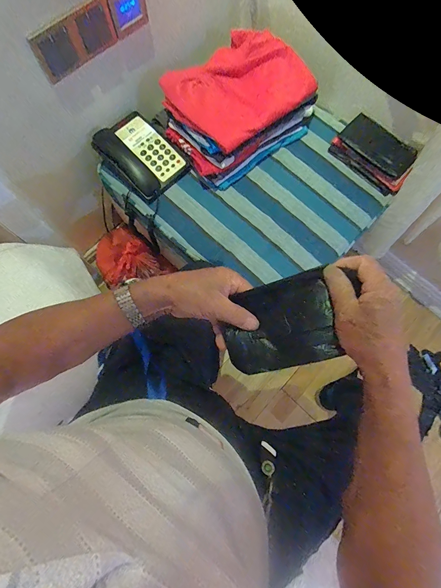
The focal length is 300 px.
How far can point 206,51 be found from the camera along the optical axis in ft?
2.69

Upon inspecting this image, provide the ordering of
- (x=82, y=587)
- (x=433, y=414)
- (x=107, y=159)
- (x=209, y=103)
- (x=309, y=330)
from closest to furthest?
1. (x=82, y=587)
2. (x=309, y=330)
3. (x=209, y=103)
4. (x=107, y=159)
5. (x=433, y=414)

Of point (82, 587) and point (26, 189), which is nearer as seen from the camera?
point (82, 587)

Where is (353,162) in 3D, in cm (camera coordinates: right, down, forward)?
(34.2, -33.8, 77.9)

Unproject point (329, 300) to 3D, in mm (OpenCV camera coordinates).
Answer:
(130, 8, 361)

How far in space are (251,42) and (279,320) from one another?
68.4cm

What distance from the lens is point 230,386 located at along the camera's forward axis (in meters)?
1.01

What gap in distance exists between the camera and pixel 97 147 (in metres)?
0.74

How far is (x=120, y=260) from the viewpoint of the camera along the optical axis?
93.1 centimetres

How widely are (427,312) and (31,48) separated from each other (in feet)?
4.31

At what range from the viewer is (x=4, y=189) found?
24.87 inches

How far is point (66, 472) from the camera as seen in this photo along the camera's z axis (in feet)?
0.71

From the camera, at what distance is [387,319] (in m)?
1.12

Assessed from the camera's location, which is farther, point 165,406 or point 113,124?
point 113,124

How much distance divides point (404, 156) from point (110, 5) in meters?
0.70

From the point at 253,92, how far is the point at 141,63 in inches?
10.76

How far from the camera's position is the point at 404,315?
1108 millimetres

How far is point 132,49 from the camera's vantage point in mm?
667

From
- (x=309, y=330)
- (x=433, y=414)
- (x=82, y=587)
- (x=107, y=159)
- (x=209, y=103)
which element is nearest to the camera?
(x=82, y=587)

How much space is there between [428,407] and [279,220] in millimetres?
827

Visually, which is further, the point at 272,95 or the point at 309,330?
the point at 272,95

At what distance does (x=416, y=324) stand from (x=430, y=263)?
0.867ft

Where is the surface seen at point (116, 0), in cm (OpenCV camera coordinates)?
(-19.6, -55.3, 57.1)
